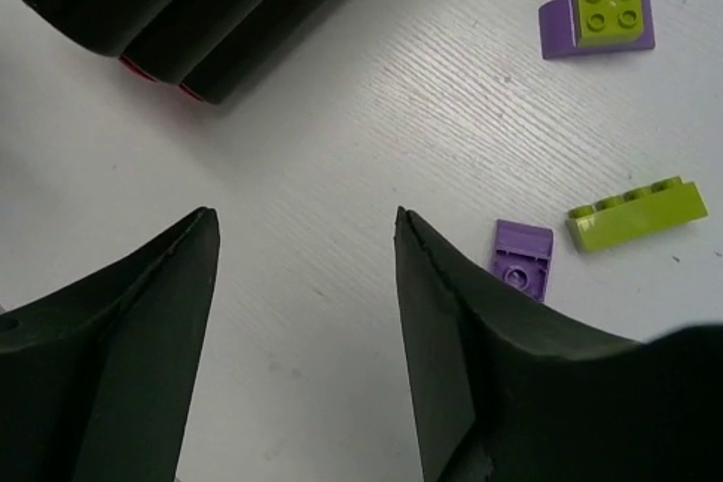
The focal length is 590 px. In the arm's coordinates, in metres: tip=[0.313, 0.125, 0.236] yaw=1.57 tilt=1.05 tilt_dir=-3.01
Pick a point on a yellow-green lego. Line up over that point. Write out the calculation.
Yellow-green lego: pixel (665, 204)
Going straight down, the gripper lands at: (398, 236)
Gap right in the image ≈ 0.145 m
Gap up in the image ≈ 0.017 m
Image right, in the arm's axes = (cos(yaw), sin(yaw)) = (cos(1.57), sin(1.57)) = (0.001, 1.000)
Image up, in the arm's axes = (-sin(yaw), cos(yaw)) = (-1.000, 0.001)
Move = gap right × image right + gap up × image up = 0.145 × (0.001, 1.000) + 0.017 × (-1.000, 0.001) = (-0.017, 0.145) m
Target = tip + move = (0.313, 0.125) + (-0.017, 0.145) = (0.296, 0.270) m
Distance to move = √((-0.017)² + 0.145²) = 0.146 m
Lined up to begin with (within 0.02 m)? 0.146 ≥ 0.02, so no
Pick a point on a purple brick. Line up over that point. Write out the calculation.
Purple brick: pixel (524, 246)
Going straight down, the gripper lands at: (398, 236)
Gap right in the image ≈ 0.074 m
Gap up in the image ≈ -0.005 m
Image right, in the arm's axes = (cos(yaw), sin(yaw)) = (cos(1.57), sin(1.57)) = (0.001, 1.000)
Image up, in the arm's axes = (-sin(yaw), cos(yaw)) = (-1.000, 0.001)
Move = gap right × image right + gap up × image up = 0.074 × (0.001, 1.000) + (-0.005) × (-1.000, 0.001) = (0.005, 0.074) m
Target = tip + move = (0.313, 0.125) + (0.005, 0.074) = (0.318, 0.199) m
Distance to move = √(0.005² + 0.074²) = 0.074 m
Lined up to begin with (within 0.02 m)? 0.074 ≥ 0.02, so no
